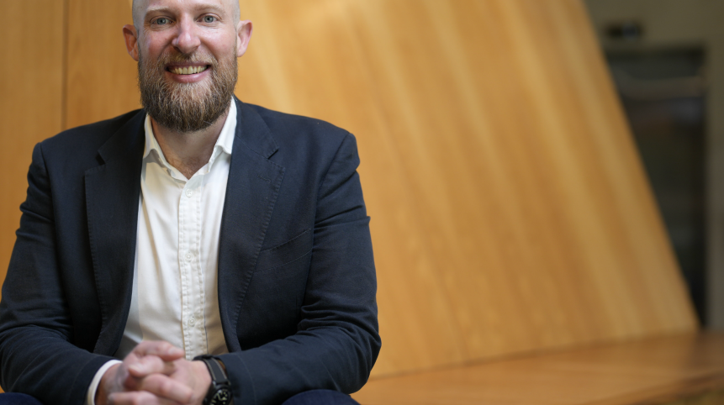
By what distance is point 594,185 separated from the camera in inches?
164

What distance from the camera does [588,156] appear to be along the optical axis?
4215 mm

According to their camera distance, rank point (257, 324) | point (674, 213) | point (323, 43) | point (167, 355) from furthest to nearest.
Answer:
point (674, 213) > point (323, 43) > point (257, 324) > point (167, 355)

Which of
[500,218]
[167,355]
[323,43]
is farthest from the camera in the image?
[500,218]

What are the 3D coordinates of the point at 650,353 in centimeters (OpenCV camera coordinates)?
(110, 57, 350)

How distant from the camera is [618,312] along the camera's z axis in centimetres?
400

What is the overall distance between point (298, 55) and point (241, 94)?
32 centimetres

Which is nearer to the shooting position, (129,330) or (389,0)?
(129,330)

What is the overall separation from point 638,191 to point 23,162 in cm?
311

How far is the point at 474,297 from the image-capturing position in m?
3.21

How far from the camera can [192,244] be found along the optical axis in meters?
1.77

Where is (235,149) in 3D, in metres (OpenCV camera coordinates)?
(-0.25, -0.11, 1.79)

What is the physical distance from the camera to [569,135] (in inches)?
163

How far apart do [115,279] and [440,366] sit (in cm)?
148

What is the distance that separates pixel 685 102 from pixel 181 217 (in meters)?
4.61

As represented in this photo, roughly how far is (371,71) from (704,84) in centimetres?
334

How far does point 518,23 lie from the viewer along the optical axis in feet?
13.2

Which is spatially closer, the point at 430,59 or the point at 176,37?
the point at 176,37

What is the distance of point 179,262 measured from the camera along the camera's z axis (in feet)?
5.79

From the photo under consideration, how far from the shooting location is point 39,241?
68.9 inches

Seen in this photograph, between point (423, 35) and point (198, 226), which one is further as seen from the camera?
point (423, 35)

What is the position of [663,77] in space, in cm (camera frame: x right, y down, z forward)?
(190, -79, 575)

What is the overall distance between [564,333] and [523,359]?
412 mm
